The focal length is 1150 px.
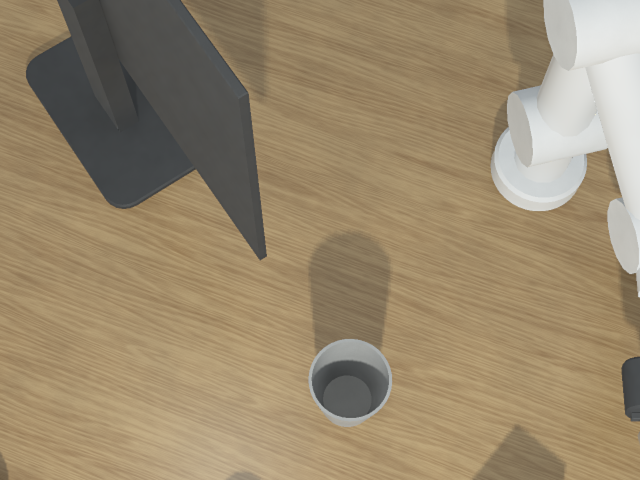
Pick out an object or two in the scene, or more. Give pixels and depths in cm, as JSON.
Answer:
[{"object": "cup", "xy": [350, 381], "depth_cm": 121.0}]

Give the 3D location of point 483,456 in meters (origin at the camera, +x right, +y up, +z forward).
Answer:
(0.169, -0.224, 1.190)

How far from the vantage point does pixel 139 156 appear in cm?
128.5

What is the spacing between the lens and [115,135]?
4.244 ft

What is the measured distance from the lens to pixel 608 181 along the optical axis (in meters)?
1.291

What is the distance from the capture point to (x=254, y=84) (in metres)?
1.327

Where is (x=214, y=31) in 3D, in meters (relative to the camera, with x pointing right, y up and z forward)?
(-0.124, 0.244, 1.349)

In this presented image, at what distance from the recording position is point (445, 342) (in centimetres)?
122.9

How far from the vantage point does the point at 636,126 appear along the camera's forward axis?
1.029m

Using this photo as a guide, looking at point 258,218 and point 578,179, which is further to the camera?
point 578,179

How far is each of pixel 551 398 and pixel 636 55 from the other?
399 millimetres

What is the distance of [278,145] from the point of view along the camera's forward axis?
1.302 metres

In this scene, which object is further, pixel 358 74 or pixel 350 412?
pixel 358 74

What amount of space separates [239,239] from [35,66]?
1.033ft

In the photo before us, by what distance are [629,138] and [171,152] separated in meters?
0.509

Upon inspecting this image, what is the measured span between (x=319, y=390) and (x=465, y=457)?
167 millimetres

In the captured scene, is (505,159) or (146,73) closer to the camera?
(146,73)

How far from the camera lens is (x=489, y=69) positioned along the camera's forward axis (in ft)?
4.382
